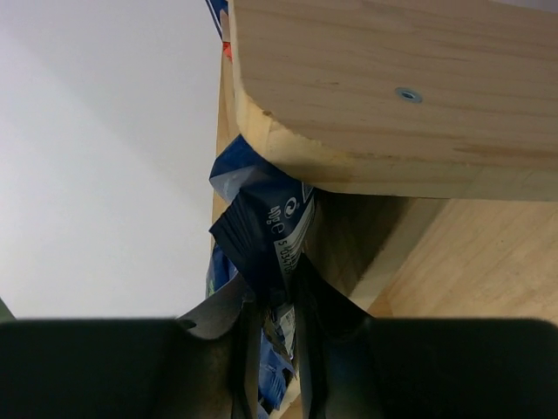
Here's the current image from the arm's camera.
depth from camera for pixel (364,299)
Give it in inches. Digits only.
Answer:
6
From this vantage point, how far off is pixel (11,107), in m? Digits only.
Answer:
0.44
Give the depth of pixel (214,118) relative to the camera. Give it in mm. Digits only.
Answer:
479
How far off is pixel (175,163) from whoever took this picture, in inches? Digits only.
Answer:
21
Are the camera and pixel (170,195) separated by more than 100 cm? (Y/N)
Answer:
N
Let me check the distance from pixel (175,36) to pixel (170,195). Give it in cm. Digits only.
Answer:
26
